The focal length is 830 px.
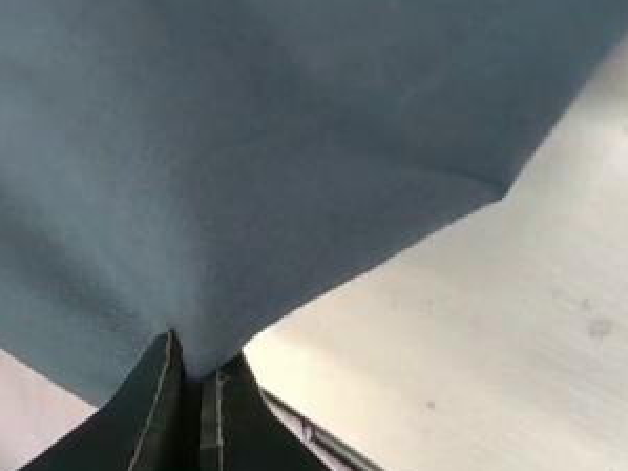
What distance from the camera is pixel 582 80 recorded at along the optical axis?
21.7cm

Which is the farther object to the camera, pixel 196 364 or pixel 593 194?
pixel 593 194

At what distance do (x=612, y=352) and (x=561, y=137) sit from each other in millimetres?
64

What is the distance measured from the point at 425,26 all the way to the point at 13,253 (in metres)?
0.124

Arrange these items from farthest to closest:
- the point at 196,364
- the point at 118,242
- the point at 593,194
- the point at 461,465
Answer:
the point at 461,465, the point at 593,194, the point at 118,242, the point at 196,364

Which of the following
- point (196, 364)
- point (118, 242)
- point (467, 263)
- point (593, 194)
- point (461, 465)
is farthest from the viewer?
point (461, 465)

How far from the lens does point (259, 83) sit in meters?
0.230

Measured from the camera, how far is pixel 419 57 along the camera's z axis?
229 mm

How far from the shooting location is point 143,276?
164 mm

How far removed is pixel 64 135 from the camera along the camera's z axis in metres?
0.197

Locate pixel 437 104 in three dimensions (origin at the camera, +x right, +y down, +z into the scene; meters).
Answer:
(0.033, -0.036, 0.230)

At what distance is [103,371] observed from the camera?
167mm

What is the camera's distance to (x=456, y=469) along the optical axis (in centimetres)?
29.0

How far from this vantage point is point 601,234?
0.230 m

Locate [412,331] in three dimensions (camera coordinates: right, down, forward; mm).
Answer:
(32, 32, 278)

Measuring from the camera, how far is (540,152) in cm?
23.0

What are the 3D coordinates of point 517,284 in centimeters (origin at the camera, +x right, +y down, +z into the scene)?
(6.0, 1.5, 24.9)

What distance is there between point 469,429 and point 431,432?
0.050ft

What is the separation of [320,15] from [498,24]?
49mm

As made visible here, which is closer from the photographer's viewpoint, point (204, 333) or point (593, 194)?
point (204, 333)

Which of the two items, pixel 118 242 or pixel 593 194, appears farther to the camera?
pixel 593 194

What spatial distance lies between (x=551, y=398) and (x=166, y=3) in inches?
6.58

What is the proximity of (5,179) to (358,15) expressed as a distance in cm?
10.6
